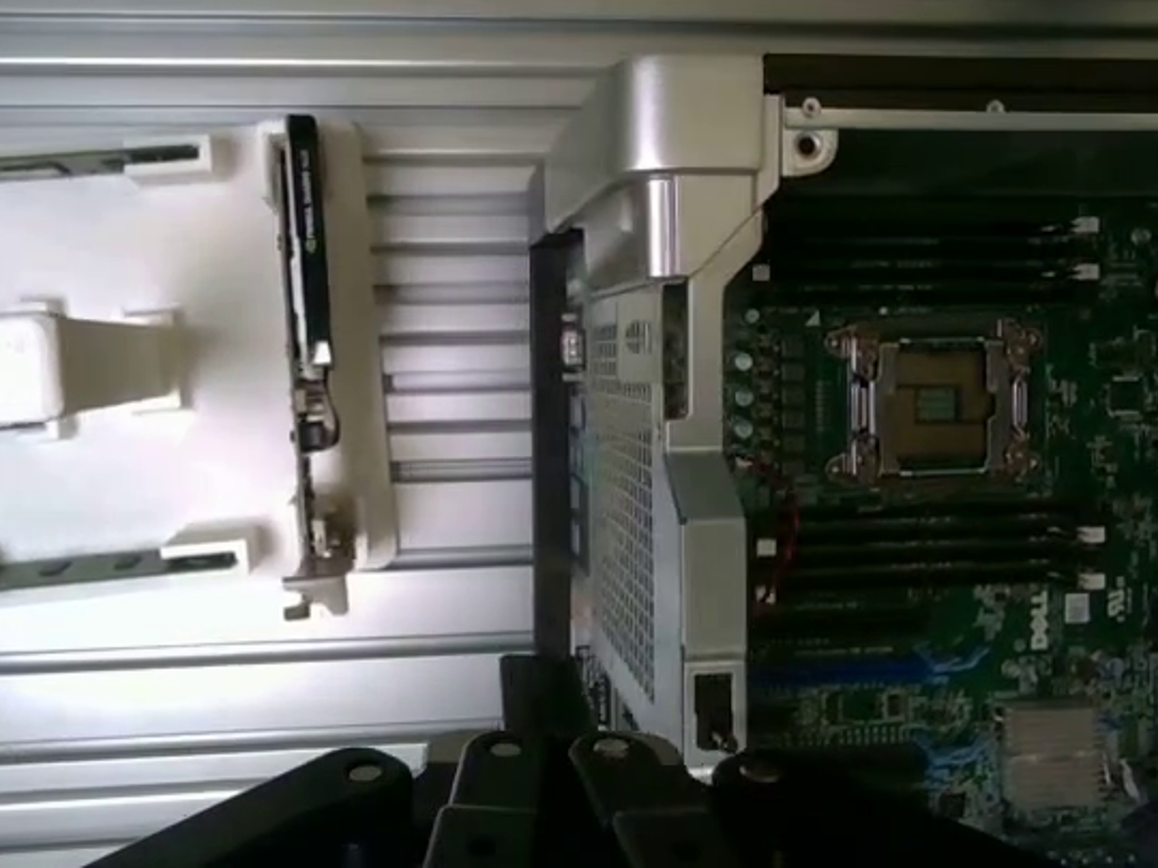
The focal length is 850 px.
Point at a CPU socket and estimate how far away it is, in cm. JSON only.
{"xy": [938, 397], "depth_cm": 37.4}
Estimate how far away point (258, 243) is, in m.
0.362
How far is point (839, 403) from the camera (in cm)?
37.3
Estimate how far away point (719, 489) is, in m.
0.220
